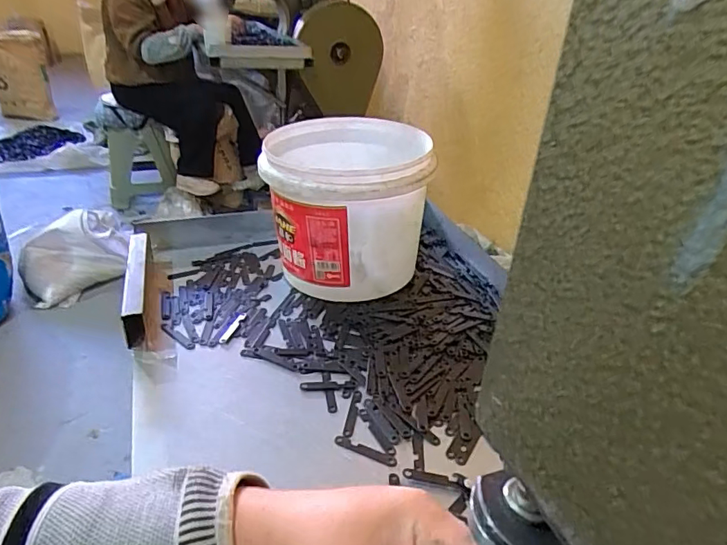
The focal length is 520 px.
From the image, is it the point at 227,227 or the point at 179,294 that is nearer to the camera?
the point at 179,294

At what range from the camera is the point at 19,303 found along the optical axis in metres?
1.833

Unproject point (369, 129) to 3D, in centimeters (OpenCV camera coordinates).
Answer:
(0.7, -17.5, 63.0)

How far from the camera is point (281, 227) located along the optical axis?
564 millimetres

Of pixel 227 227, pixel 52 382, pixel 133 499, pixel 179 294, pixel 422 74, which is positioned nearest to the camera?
pixel 133 499

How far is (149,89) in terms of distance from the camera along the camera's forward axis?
2.246 meters

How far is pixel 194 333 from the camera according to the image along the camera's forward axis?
20.33 inches

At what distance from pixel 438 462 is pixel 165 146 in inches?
94.65

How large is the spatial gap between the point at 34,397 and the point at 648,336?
185.6cm

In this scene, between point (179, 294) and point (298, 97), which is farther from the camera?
point (298, 97)

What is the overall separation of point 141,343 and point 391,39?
217.2 centimetres

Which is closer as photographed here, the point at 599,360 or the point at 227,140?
the point at 599,360

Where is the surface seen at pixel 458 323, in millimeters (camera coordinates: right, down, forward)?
(100, 54, 543)

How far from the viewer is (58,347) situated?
1.685 m

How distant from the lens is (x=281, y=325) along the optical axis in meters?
0.537

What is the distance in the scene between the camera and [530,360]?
97mm

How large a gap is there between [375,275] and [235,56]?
5.153 feet

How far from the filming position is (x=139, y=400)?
43.6 centimetres

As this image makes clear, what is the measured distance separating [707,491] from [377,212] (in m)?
0.449

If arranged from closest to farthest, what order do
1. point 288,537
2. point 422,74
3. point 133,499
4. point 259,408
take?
point 288,537 → point 133,499 → point 259,408 → point 422,74

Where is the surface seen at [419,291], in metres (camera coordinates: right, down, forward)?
(0.065, 0.022, 0.596)

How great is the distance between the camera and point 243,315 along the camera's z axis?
539 millimetres

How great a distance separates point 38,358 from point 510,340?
6.224 feet
